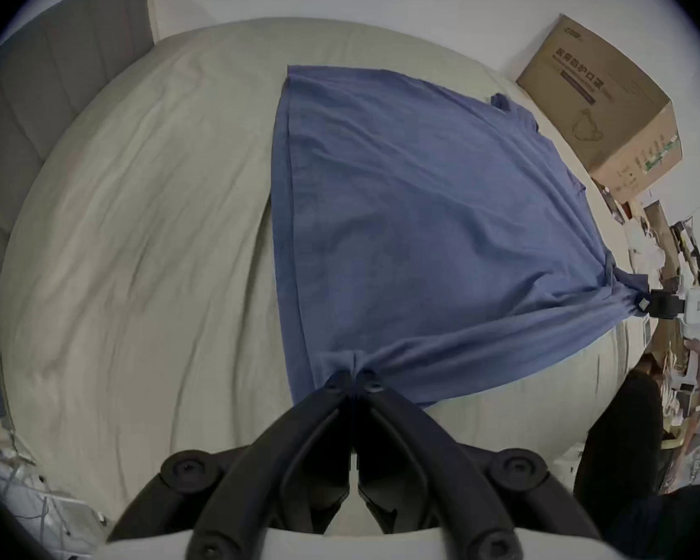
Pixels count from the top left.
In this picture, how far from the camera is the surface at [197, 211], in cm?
17.3 centimeters
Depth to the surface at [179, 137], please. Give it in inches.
7.7 inches
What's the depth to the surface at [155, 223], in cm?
16.2 centimeters
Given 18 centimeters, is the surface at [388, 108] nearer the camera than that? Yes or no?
no
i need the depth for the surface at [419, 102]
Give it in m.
0.277 meters
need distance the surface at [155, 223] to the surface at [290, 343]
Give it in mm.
163 millimeters
